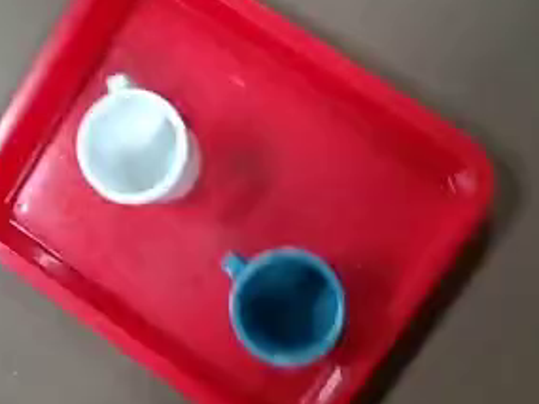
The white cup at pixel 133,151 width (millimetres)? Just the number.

90

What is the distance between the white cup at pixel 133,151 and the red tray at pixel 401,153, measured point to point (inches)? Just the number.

7.6

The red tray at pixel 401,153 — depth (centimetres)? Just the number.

53.4

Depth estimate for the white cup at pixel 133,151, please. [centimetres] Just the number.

50.8

